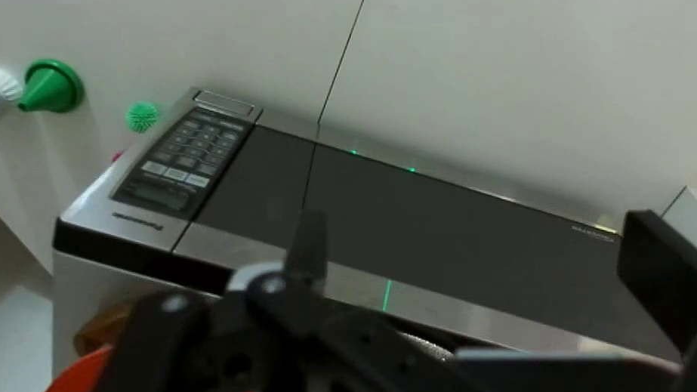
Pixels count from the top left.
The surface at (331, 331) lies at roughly 9.5cm from the camera.
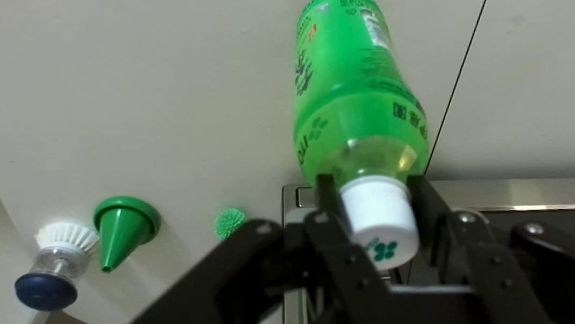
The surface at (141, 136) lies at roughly 37.9cm from the camera.
